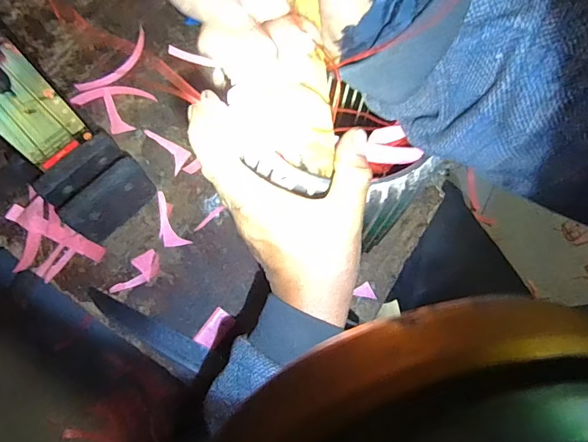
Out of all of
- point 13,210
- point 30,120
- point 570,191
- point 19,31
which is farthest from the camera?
point 19,31

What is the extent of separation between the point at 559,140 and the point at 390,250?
30.4 centimetres

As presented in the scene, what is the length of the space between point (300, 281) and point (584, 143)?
18.2 cm

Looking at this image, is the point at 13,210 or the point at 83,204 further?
the point at 13,210

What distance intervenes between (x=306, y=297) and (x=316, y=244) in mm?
37

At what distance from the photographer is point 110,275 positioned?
51.7cm

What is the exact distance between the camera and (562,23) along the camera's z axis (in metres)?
0.205

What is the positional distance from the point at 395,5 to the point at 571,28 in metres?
0.087

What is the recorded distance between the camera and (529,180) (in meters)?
0.278

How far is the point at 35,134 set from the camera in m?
0.458

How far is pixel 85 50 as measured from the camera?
0.621 m

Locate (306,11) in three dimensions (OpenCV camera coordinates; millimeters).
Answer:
(6, -103, 205)

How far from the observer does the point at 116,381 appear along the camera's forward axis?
3.493ft

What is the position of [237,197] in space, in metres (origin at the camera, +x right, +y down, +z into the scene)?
(-0.037, -0.015, 0.274)

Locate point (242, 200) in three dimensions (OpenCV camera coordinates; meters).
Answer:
(-0.034, -0.013, 0.274)

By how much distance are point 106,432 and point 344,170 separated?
1.077 metres

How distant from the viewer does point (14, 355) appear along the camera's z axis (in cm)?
105.5

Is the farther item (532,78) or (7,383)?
(7,383)

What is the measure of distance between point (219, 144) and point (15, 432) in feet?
3.754

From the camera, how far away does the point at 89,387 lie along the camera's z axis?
1.068 m

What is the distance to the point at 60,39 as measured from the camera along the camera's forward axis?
0.625 meters

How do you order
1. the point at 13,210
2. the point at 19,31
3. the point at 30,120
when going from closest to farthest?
the point at 30,120, the point at 13,210, the point at 19,31

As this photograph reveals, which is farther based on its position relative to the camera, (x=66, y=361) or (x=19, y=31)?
(x=66, y=361)
